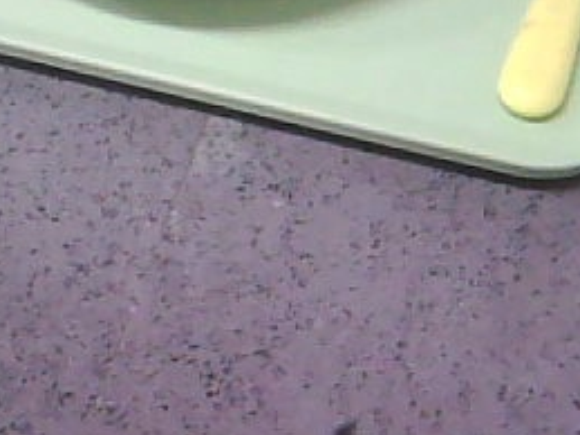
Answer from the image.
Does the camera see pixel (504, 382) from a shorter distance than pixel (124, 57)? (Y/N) Y
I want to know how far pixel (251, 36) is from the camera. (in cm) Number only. 38.4
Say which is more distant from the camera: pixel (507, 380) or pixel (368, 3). pixel (368, 3)
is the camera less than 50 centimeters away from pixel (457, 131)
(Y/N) Y
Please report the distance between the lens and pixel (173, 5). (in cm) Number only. 39.0
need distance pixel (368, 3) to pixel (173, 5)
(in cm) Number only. 6.9
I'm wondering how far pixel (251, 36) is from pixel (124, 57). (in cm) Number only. 4.5
